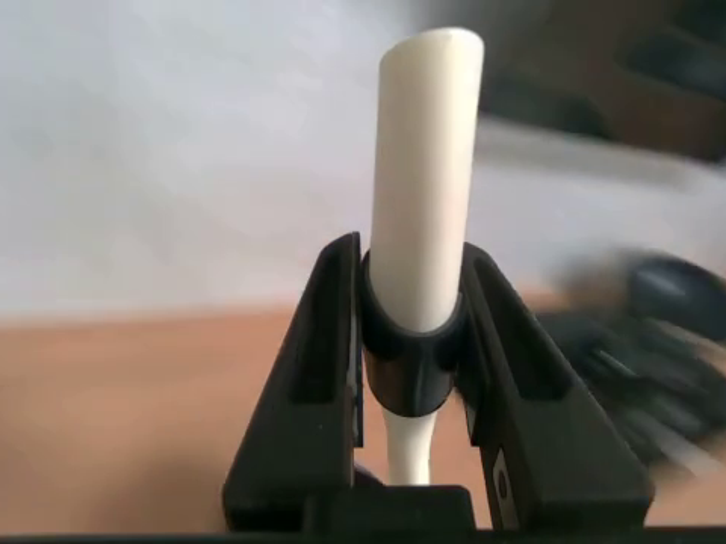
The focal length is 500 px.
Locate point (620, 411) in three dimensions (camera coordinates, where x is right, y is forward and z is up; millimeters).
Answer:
(465, 882, -253)

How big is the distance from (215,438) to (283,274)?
0.931ft

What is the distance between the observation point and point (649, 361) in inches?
39.81

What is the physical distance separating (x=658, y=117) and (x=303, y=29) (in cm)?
57.9

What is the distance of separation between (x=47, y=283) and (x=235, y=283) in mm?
245

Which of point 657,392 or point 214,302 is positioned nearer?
point 214,302

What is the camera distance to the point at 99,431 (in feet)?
1.846

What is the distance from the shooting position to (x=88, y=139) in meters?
0.565

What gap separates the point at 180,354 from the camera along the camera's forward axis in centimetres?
70.0

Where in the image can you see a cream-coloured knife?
(422, 197)

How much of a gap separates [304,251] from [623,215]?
2.524 ft

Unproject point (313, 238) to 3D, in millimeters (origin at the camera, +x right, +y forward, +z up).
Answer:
(-78, 775, 53)

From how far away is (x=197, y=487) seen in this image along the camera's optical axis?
0.541 m

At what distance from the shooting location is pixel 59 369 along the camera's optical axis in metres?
0.616

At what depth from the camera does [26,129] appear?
0.535 metres

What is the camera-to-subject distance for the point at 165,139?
1.967 feet

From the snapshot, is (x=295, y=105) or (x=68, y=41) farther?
(x=295, y=105)

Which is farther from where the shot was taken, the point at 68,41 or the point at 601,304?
the point at 601,304
